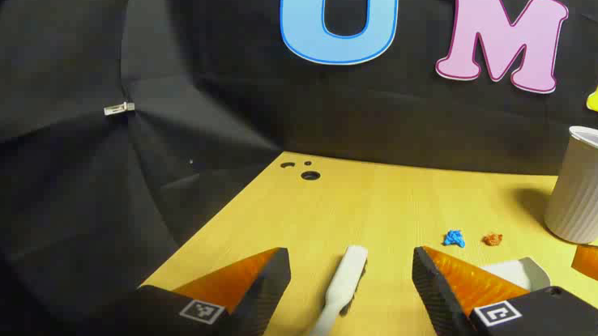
In camera coordinates, the spot at (263, 106) has a depth of 73 centimetres.
Between the spot at (395, 71) and the small white broom @ (335, 300), the greater distance from the camera belongs to the spot at (395, 71).
The spot at (266, 305) is at a depth of 12 centimetres.
The spot at (368, 246) sits 45 centimetres from the camera.
The direct distance between the small white broom @ (335, 300) and the spot at (249, 217) works out to 31 centimetres.
The depth of the spot at (418, 83) is 55 centimetres.
As far as I can tell, the spot at (249, 217) is 55 centimetres from the camera.
The real-world distance between the spot at (212, 220) and the spot at (266, 305) is approximately 46 centimetres.
